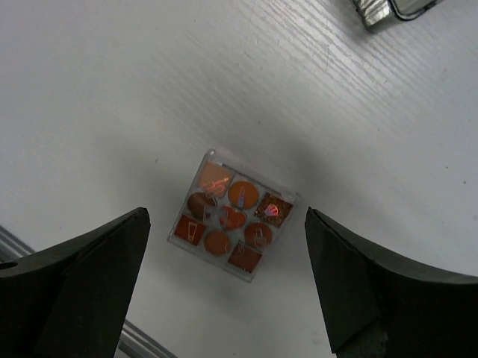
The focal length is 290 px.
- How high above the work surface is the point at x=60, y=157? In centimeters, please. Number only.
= 0.0
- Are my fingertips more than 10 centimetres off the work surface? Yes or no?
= no
